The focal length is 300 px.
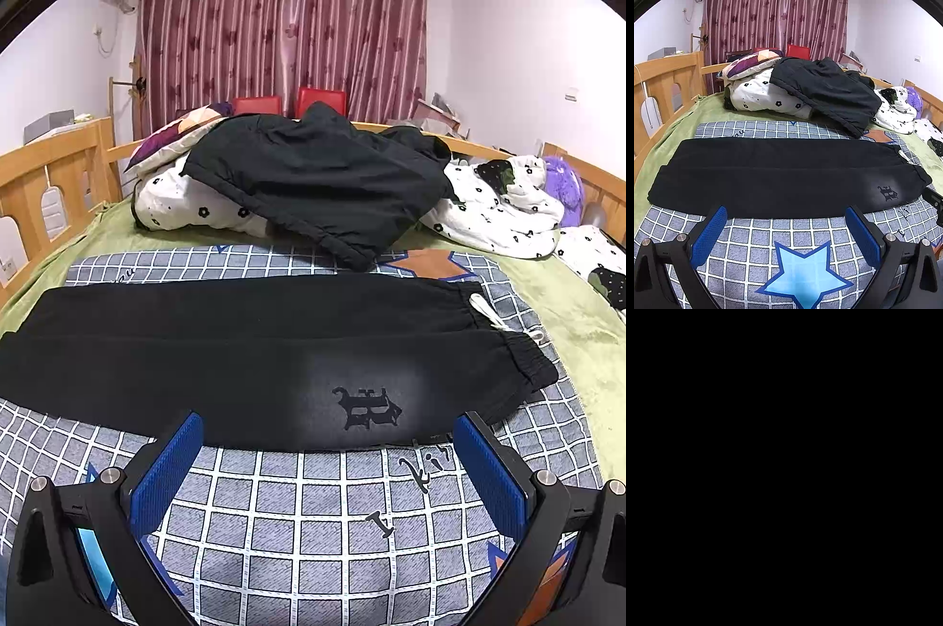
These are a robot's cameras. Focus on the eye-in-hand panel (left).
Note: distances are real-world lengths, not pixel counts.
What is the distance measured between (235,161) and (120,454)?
0.545 m

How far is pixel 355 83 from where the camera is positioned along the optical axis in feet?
5.969

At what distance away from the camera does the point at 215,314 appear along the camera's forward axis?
0.440m

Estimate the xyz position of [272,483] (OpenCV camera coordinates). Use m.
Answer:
(-0.041, 0.163, 0.250)

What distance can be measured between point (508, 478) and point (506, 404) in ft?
0.954

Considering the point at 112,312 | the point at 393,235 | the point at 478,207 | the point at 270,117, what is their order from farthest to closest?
the point at 478,207 → the point at 270,117 → the point at 393,235 → the point at 112,312

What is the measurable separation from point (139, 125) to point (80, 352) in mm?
2421

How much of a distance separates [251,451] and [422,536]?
0.192 m

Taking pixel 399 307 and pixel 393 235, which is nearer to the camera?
pixel 399 307

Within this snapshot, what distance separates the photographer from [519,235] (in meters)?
0.735

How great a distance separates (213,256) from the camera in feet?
1.874

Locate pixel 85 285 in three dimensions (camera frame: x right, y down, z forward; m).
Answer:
(-0.523, -0.071, 0.531)

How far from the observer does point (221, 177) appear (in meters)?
0.541

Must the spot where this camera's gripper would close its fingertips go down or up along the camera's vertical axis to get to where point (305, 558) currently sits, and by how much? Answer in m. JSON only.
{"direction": "down", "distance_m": 0.166}

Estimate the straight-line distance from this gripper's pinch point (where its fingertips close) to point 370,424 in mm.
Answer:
179

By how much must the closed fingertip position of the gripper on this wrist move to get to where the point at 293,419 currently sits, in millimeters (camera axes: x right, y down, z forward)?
(-29, 65, 165)

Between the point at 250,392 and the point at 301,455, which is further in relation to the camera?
the point at 250,392

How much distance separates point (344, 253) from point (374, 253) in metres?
0.063

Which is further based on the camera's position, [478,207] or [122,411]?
[478,207]

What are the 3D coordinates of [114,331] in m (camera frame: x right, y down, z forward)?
(-0.326, 0.026, 0.407)

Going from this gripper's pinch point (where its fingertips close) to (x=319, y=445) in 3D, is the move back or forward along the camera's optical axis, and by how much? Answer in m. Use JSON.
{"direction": "forward", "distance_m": 0.146}

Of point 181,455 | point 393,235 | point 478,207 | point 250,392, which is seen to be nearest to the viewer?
point 181,455

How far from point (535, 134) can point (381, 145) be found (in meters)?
1.223

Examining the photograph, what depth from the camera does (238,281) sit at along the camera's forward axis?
50.1cm

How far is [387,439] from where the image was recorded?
271 mm

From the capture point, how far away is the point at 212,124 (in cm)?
63.8

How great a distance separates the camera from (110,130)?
817 mm
